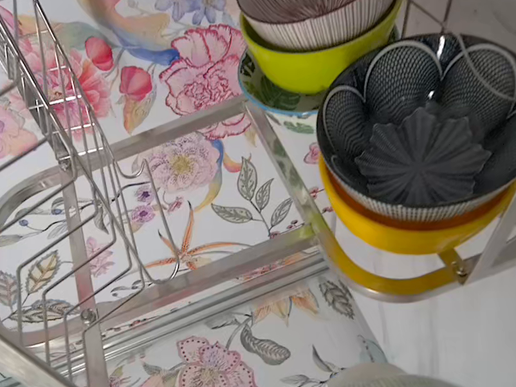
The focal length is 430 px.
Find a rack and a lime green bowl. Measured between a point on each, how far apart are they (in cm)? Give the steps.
Rack: pixel (98, 317), depth ≈ 30.7 cm
Lime green bowl: pixel (304, 73), depth ≈ 29.2 cm
Gap in the image plane ≈ 21.3 cm
Depth gap = 30.7 − 29.2 = 1.5 cm
Straight-line distance = √(gap in the image plane² + depth gap²) = √(21.3² + 1.5²) = 21.4 cm
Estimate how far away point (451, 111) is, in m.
0.268
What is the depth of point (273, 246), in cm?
31.3
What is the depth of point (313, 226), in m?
0.315
